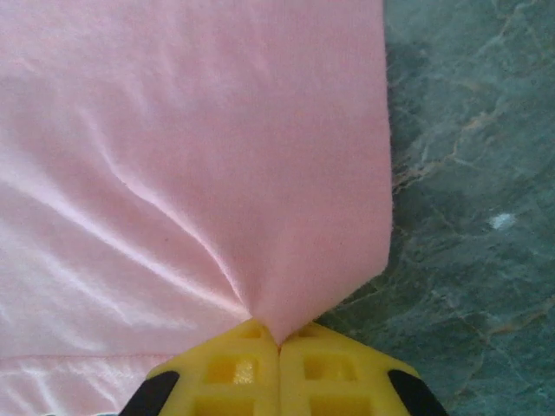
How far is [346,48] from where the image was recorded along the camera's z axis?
0.247 ft

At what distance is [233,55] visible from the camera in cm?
8.4

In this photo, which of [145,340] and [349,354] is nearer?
[349,354]

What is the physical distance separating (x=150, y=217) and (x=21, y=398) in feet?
0.357

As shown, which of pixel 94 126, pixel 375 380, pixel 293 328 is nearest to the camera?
pixel 375 380

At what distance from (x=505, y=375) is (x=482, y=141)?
0.204 ft

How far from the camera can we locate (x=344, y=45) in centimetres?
7.5

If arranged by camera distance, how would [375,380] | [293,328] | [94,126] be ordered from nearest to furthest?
1. [375,380]
2. [293,328]
3. [94,126]

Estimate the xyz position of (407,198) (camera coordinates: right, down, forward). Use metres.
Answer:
(0.030, -0.002, 0.080)

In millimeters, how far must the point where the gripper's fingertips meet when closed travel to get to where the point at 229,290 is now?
20

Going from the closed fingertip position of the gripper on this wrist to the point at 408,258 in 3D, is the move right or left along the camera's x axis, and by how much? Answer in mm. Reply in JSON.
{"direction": "right", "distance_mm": 31}

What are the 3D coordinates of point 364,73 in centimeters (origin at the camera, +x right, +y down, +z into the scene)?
(1.9, -3.0, 7.6)

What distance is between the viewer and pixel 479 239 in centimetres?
7.9

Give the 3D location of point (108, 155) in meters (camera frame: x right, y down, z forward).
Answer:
(-0.052, -0.015, 0.102)

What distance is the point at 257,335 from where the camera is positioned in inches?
3.11

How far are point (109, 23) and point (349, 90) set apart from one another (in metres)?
0.069

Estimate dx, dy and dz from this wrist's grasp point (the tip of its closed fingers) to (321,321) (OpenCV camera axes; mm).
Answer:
(11, -1, 5)

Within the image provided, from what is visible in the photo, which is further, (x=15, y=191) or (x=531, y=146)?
(x=15, y=191)

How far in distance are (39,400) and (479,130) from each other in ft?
0.615

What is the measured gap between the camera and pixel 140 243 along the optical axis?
0.353ft

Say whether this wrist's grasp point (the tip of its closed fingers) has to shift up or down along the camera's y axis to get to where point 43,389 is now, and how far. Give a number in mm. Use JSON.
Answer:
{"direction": "down", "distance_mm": 42}

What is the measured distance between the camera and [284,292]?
0.316ft

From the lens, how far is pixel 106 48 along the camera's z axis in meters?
0.096

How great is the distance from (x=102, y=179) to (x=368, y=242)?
82mm

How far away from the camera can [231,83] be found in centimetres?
8.7

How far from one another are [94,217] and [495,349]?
0.123 m

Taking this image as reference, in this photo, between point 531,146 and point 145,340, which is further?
point 145,340
